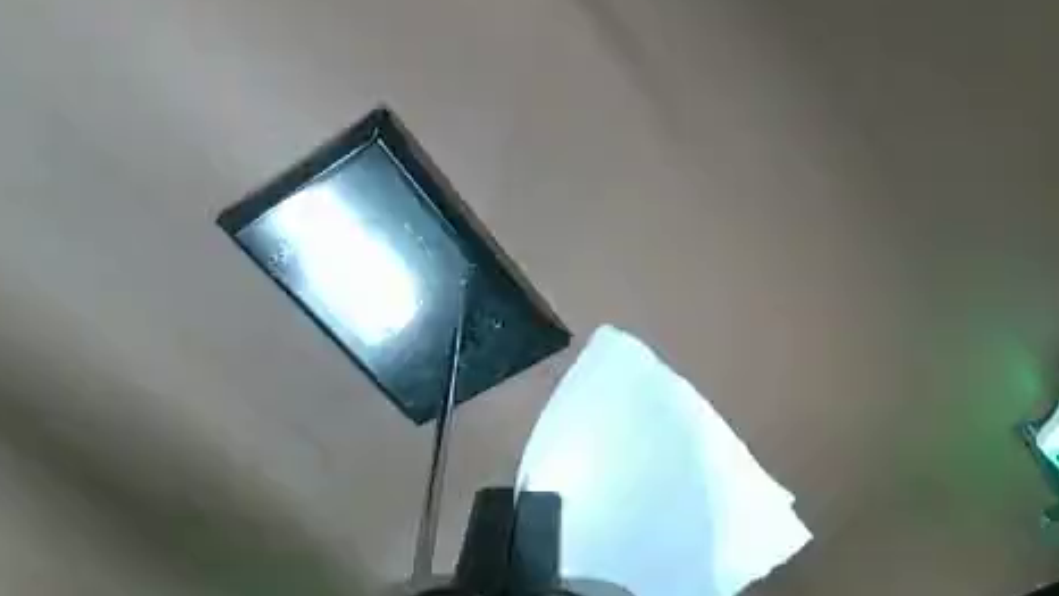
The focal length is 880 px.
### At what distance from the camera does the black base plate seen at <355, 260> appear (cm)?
56.5

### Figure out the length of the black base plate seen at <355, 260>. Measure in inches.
8.0

